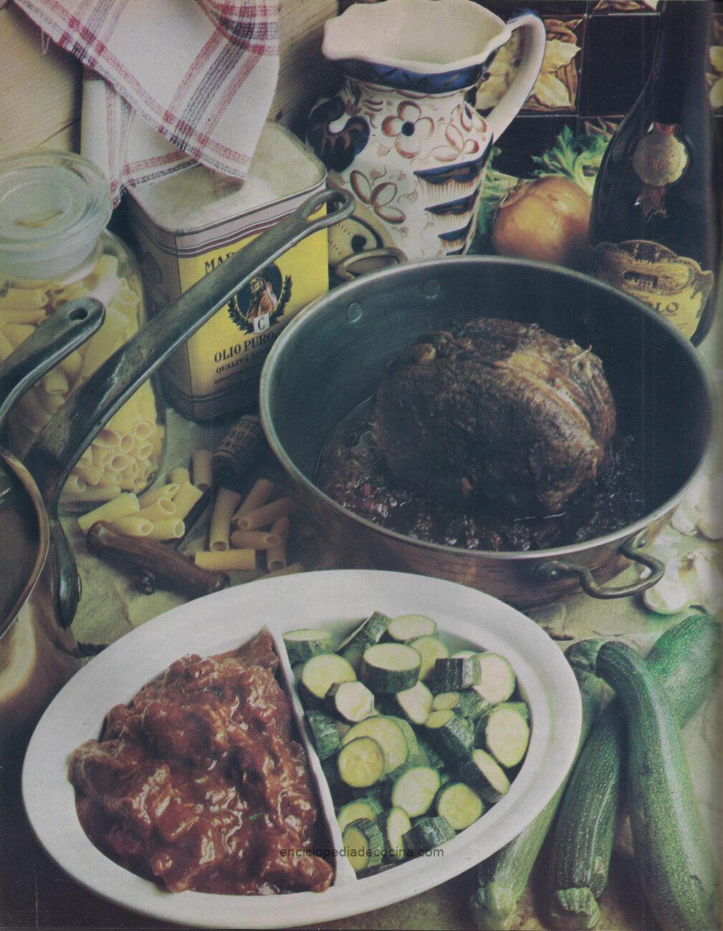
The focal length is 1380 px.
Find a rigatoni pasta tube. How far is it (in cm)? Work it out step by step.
Pixel: (110, 510)
Opposite edges: (78, 524), (137, 499)
Size in pixels = √((137 - 78)² + (524 - 499)²) = 64 px
Physical size ≈ 4.2 cm
Depth = focal length · physical size / size in pixels = 1380 · 4.2 / 64 = 90.6 cm
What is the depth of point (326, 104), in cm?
95.6
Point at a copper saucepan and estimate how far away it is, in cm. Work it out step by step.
Pixel: (465, 293)
Opposite edges: (267, 364), (707, 446)
Size in pixels = √((707 - 267)² + (446 - 364)²) = 448 px
Physical size ≈ 30.5 cm
Depth = focal length · physical size / size in pixels = 1380 · 30.5 / 448 = 94.0 cm
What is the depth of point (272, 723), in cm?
78.7
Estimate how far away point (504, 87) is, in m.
0.95
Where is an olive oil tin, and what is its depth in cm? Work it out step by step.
Pixel: (207, 240)
Opposite edges: (201, 419), (269, 123)
Size in pixels = √((269 - 201)² + (419 - 123)²) = 304 px
Physical size ≈ 20.4 cm
Depth = focal length · physical size / size in pixels = 1380 · 20.4 / 304 = 92.6 cm
